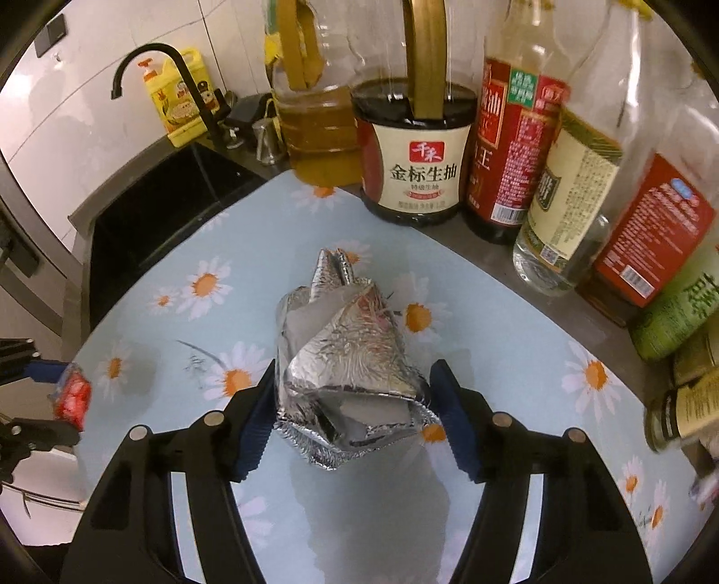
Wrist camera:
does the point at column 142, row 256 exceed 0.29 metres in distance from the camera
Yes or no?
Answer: Yes
